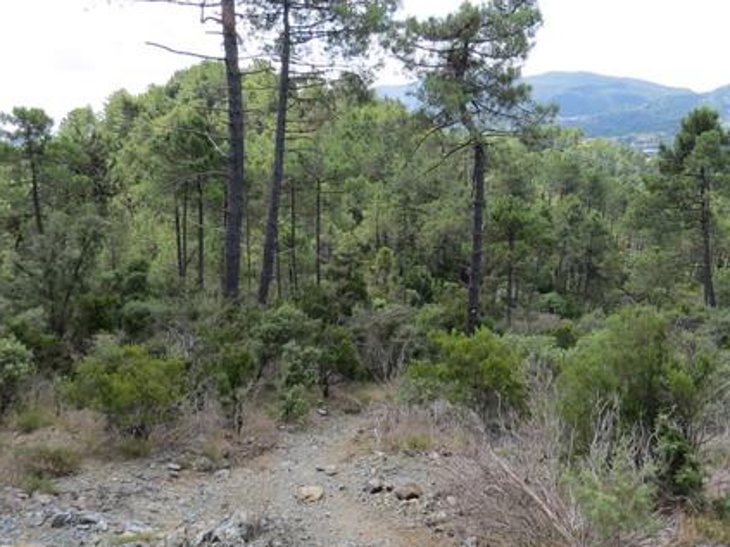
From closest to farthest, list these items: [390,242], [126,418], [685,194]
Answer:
[126,418]
[685,194]
[390,242]

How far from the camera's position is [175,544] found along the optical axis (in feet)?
15.3

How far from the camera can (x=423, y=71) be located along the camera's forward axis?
12268 mm

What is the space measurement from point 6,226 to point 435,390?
18.0 meters

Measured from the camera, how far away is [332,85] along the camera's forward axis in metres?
13.3

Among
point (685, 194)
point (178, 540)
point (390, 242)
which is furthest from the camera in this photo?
point (390, 242)

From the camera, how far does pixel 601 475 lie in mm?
4649

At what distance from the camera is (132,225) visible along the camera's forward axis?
25667 millimetres

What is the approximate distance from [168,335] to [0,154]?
12.9m

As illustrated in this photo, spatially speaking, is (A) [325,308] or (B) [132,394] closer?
(B) [132,394]

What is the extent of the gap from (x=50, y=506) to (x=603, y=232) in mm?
24200

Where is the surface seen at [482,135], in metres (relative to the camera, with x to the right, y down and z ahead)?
(2.15, -2.52, 12.08)

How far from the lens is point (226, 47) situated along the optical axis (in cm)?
1103

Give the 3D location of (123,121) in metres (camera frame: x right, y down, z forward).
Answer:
(-13.30, -8.37, 37.61)

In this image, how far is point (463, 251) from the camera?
2150 cm

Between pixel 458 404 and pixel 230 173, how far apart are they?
6.11m

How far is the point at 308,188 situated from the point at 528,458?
17481mm

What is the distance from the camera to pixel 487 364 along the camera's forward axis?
7.42m

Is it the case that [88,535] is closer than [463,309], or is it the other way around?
[88,535]

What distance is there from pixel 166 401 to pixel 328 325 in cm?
446

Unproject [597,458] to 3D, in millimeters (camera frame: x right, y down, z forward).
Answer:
(1676, 1328, 4654)

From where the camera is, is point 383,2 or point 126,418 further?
point 383,2

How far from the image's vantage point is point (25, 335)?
857 cm
